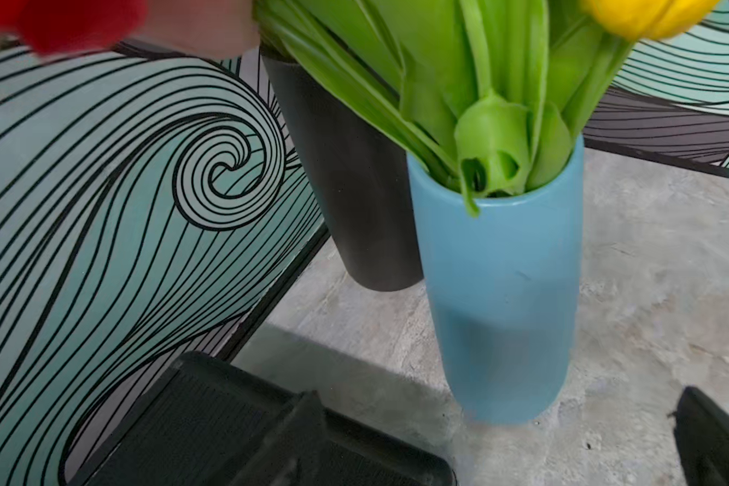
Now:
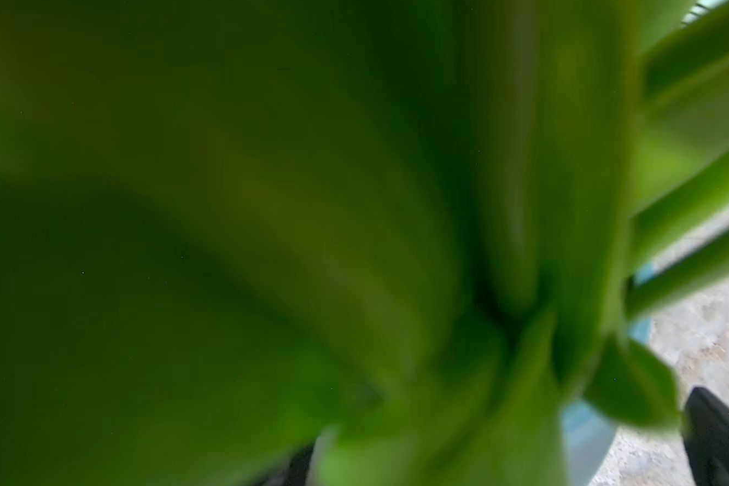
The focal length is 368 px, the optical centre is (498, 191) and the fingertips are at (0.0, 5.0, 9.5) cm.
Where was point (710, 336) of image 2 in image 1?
[661, 295]
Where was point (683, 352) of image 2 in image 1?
[639, 306]
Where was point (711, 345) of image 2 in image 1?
[662, 301]
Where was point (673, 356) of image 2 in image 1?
[630, 307]
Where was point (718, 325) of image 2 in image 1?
[668, 286]
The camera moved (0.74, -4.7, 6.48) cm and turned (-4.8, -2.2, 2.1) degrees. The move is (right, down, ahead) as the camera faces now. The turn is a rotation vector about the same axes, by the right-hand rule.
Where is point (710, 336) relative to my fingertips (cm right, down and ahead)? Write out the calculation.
In image 1: (661, 295)
Lens distortion: small
Corrected for the turn = (661, 295) rotated by (4.8, 2.2, -2.1) degrees = (678, 258)
Parallax in y = 258 − 336 = -78 px
Pixels from centre = 258 − 191 = 67 px
Depth = (focal length × move down − pixels from centre × move ahead) / parallax = (368 × (-4.7) − 67 × 6.48) / (-78) = (-1729.6 − 434.16) / (-78) = -2163.76 / (-78) = 27.7 cm
Right of the camera ≈ 16.0 cm
Down from the camera ≈ 10.2 cm
From the fingertips = (right, down, depth) − fingertips = (16.0, 10.2, 27.7) − (0.0, 5.0, 9.5) = (16.0, 5.2, 18.2) cm
Between the fingers? no
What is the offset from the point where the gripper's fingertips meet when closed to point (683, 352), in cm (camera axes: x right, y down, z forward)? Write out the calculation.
In image 1: (639, 306)
Lens distortion: small
Corrected for the turn = (639, 306) rotated by (4.8, 2.2, -2.1) degrees = (656, 269)
Parallax in y = 269 − 352 = -83 px
Pixels from centre = 269 − 191 = 78 px
Depth = (focal length × move down − pixels from centre × move ahead) / parallax = (368 × (-4.7) − 78 × 6.48) / (-83) = (-1729.6 − 505.44) / (-83) = -2235.04 / (-83) = 26.9 cm
Right of the camera ≈ 13.6 cm
Down from the camera ≈ 11.1 cm
From the fingertips = (right, down, depth) − fingertips = (13.6, 11.1, 26.9) − (0.0, 5.0, 9.5) = (13.6, 6.1, 17.4) cm
Between the fingers? no
